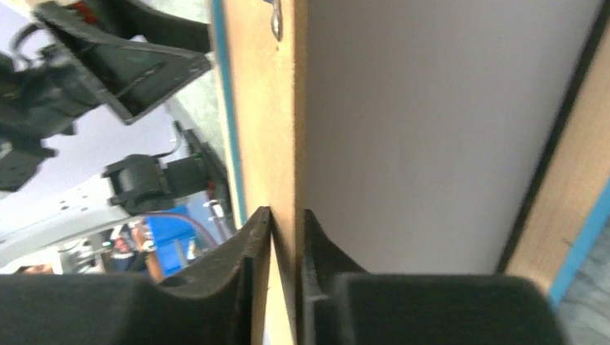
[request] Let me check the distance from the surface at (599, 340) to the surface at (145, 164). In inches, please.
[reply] Best guess: 21.4 inches.
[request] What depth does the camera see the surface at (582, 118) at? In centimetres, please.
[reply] The depth is 11.6 centimetres.
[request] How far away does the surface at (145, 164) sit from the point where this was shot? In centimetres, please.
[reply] Roughly 54.0 centimetres from the viewpoint.
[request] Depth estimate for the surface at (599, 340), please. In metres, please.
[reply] That's 0.132 metres.
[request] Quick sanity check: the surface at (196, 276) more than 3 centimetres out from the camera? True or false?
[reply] true
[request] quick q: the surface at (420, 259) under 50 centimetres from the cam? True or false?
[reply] true
